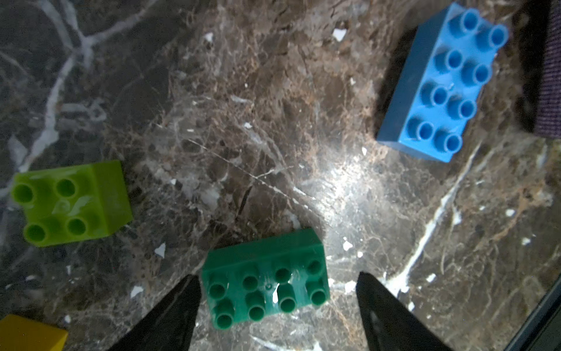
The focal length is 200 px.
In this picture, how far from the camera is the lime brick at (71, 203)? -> 8.5 centimetres
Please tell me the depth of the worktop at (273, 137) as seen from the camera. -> 11.1 centimetres
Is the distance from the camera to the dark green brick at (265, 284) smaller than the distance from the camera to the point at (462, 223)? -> yes
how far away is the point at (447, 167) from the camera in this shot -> 12.5 centimetres
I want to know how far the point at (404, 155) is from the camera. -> 12.1 centimetres
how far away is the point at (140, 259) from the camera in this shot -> 11.3 centimetres
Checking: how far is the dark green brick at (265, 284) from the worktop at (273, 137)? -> 7.3 centimetres
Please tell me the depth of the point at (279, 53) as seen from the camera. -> 10.5 centimetres
